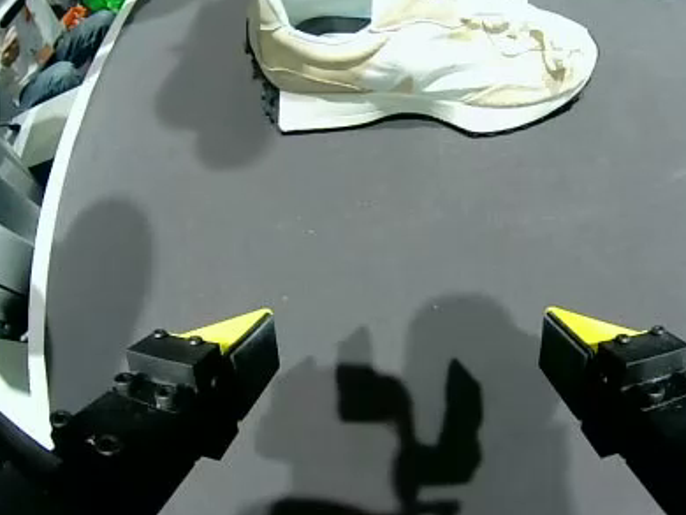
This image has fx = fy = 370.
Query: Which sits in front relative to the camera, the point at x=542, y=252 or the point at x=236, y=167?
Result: the point at x=542, y=252
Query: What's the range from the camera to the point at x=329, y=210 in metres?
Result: 0.267 meters
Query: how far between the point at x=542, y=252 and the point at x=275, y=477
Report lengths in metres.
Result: 0.240 meters
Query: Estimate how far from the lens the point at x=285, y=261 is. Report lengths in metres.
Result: 0.259 meters
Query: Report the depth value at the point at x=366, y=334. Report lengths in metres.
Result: 0.237 meters
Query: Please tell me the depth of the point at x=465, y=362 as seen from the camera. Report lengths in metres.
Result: 0.222 meters
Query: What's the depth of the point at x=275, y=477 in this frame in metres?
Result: 0.215 meters
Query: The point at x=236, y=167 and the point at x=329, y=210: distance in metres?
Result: 0.089 meters
